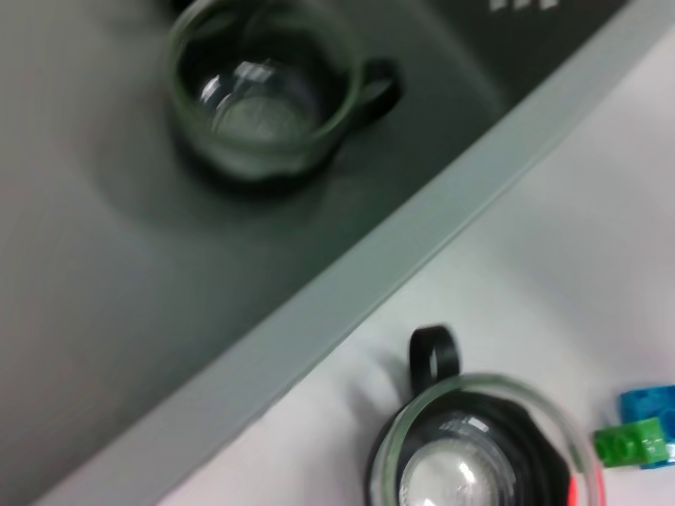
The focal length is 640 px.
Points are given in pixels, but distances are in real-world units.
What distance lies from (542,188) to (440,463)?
14.2 centimetres

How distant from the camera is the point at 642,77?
0.350 meters

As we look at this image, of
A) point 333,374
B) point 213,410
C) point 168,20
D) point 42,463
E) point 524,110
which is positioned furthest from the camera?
point 168,20

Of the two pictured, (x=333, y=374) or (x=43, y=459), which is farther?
(x=333, y=374)

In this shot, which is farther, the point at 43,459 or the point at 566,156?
the point at 566,156

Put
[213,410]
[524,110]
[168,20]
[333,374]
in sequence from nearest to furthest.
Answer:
1. [213,410]
2. [524,110]
3. [333,374]
4. [168,20]

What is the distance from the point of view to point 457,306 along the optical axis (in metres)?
0.284

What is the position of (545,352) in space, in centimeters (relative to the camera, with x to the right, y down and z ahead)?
(9.4, 4.2, 28.3)

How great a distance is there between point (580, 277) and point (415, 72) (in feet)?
0.416

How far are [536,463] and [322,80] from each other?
17.8 centimetres

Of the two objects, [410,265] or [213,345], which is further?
[213,345]

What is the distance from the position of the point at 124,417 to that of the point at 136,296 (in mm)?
48

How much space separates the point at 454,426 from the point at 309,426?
5.7 centimetres

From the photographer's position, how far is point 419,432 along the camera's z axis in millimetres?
252

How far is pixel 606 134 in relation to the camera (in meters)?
0.332

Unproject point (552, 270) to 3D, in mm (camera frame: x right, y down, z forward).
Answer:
(102, 6, 298)

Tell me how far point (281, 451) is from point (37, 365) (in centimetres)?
9.7

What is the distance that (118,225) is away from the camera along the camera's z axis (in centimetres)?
26.7

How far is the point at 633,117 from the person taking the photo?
1.110 feet

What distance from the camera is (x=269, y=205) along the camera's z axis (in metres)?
0.282

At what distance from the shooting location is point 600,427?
27.4cm

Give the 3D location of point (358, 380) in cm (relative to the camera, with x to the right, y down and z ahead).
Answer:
(1.1, 5.1, 26.5)

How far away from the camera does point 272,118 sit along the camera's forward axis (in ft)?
0.945
